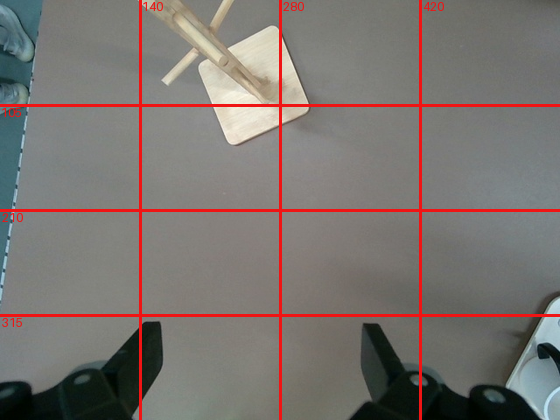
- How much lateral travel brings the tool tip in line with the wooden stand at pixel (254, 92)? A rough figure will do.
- It comes to 32 mm to the left.
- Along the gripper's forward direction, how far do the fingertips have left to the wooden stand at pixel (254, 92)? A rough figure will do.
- Approx. 347 mm.
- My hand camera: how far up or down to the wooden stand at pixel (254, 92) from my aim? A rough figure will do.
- 209 mm up in the tool frame.
